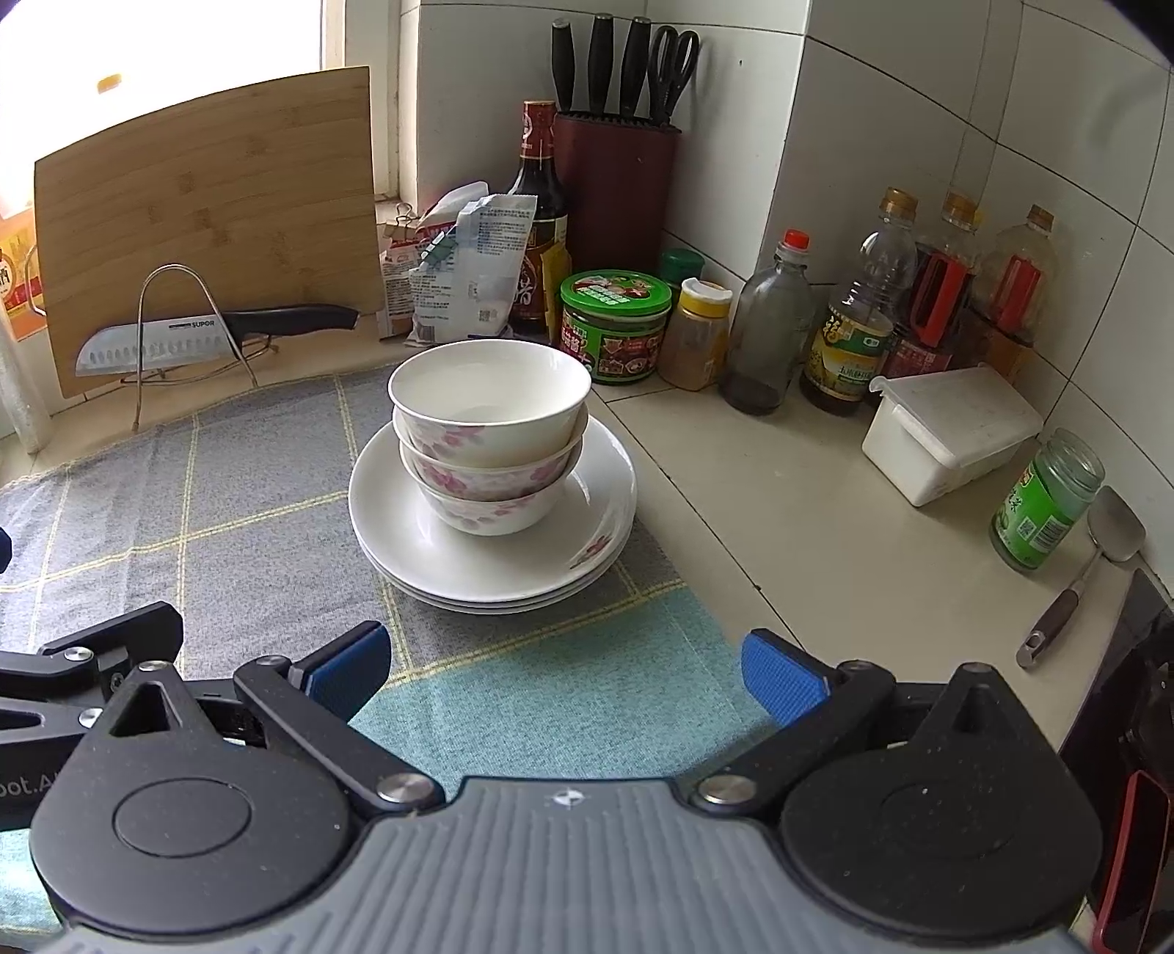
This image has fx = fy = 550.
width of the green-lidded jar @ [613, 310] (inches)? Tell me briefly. The green-lidded jar @ [613, 310] has a width of 3.6 in.
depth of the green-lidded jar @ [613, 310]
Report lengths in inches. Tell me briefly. The green-lidded jar @ [613, 310] appears at a camera distance of 17.2 in.
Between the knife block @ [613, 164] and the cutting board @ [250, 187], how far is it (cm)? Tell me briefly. The real-world distance between the cutting board @ [250, 187] and the knife block @ [613, 164] is approximately 34.1 cm.
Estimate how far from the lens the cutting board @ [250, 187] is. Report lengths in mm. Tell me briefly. The cutting board @ [250, 187] is at a depth of 365 mm.
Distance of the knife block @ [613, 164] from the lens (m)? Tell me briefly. From the lens, the knife block @ [613, 164] is about 0.453 m away.
